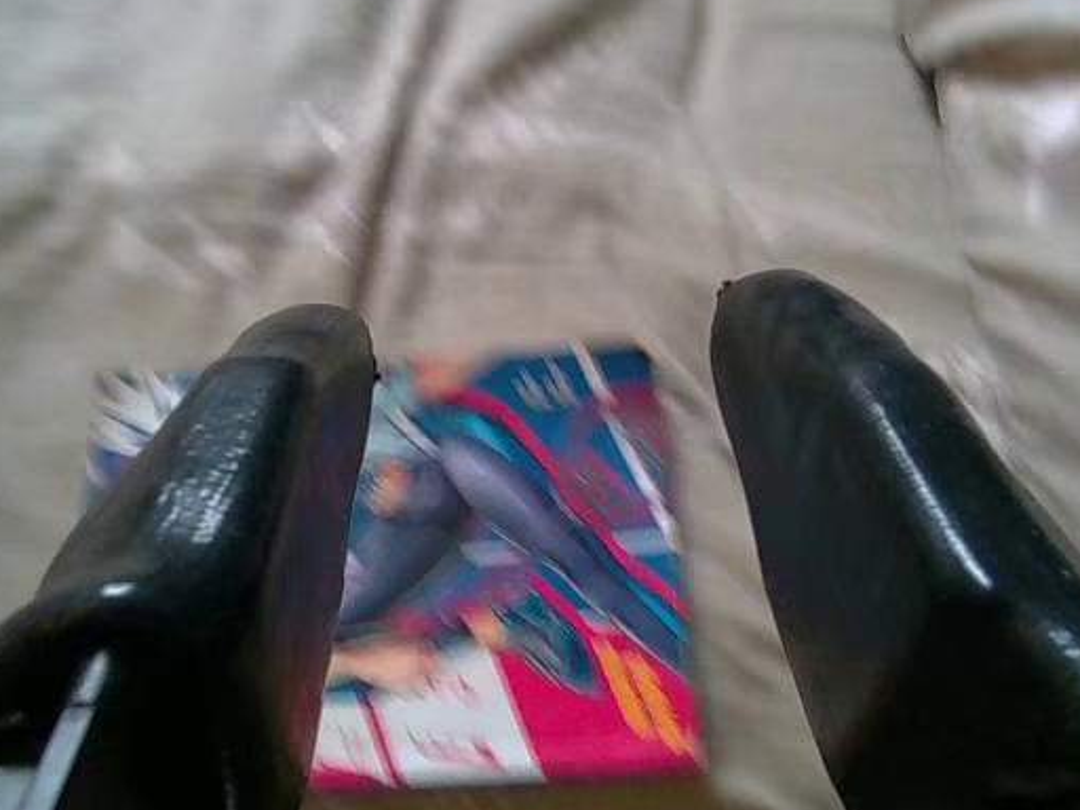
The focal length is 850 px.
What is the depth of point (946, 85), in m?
0.347
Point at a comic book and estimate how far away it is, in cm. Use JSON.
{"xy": [484, 551], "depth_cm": 29.4}
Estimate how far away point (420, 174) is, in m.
0.361
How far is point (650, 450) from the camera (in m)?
0.306
